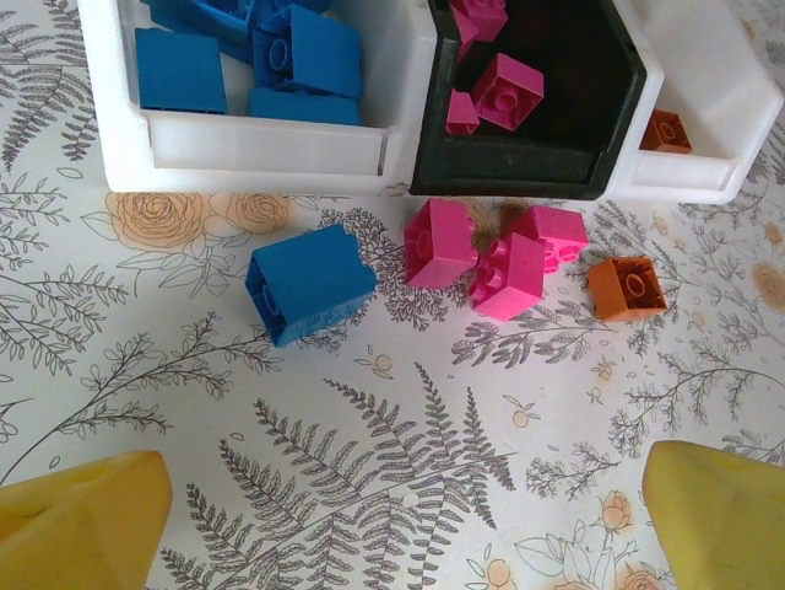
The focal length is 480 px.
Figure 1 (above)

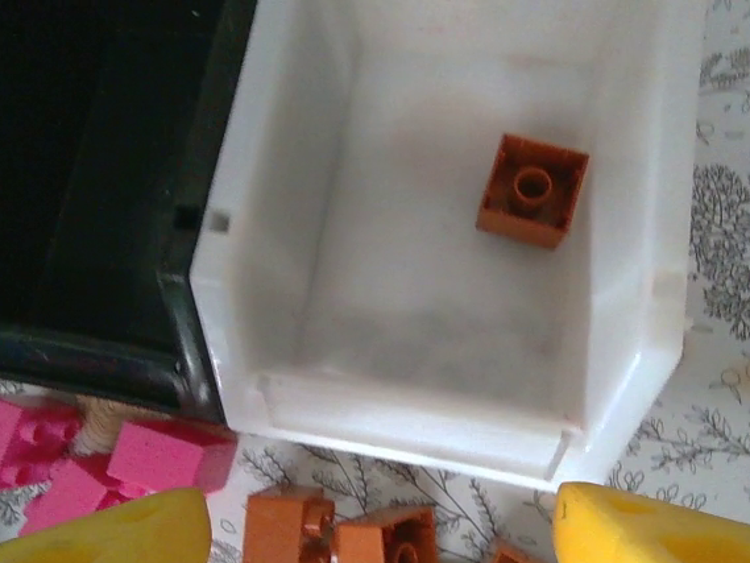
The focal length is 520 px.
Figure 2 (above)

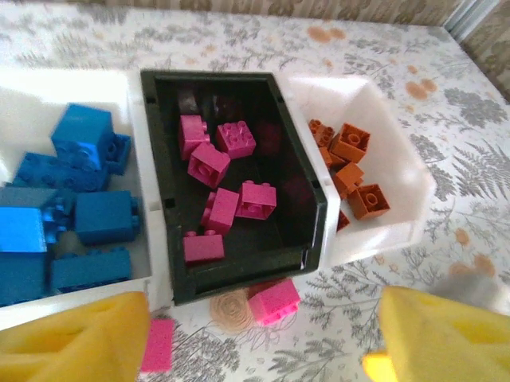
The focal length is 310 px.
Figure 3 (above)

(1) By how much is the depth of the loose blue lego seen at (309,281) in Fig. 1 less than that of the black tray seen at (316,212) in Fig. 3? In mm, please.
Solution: 57 millimeters
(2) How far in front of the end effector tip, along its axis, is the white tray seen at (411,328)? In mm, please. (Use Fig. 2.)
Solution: roughly 111 millimeters
